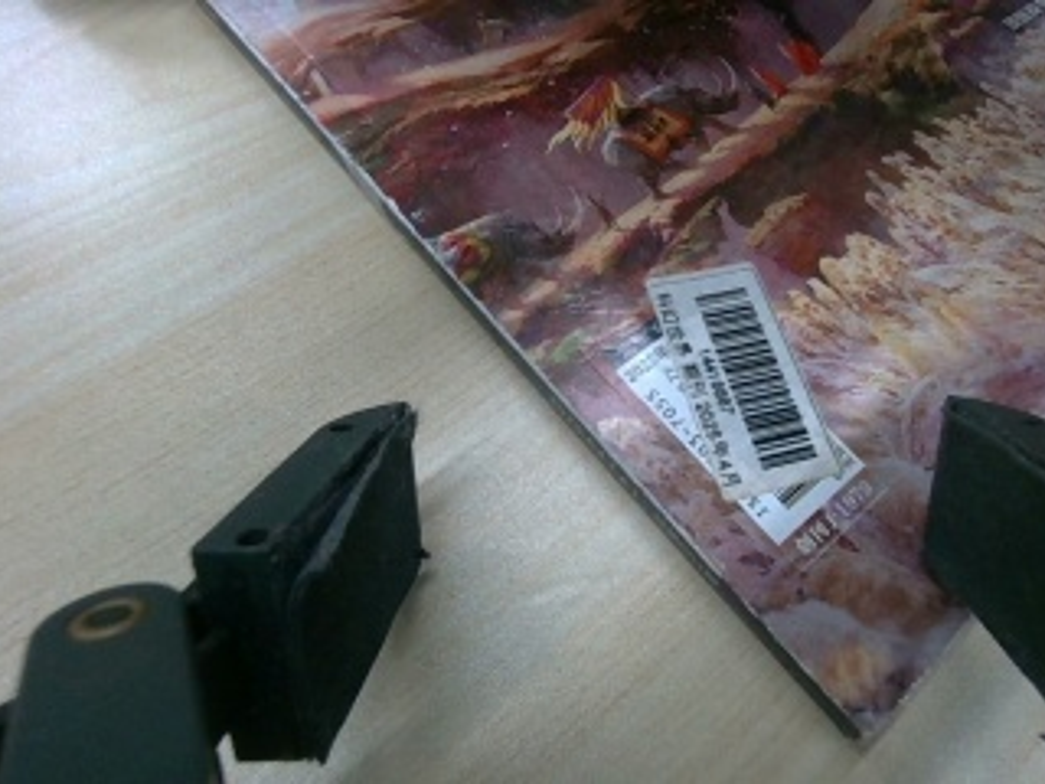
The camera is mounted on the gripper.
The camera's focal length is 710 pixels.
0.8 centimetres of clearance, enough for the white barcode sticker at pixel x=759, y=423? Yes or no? no
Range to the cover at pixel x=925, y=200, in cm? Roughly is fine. From the viewpoint of this photo, the cover at pixel x=925, y=200 is 13 centimetres away.
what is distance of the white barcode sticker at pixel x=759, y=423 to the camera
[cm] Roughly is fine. The white barcode sticker at pixel x=759, y=423 lies at roughly 11 centimetres from the camera.
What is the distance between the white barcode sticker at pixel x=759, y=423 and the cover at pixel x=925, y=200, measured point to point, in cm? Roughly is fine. The real-world distance between the white barcode sticker at pixel x=759, y=423 and the cover at pixel x=925, y=200 is approximately 6 centimetres.
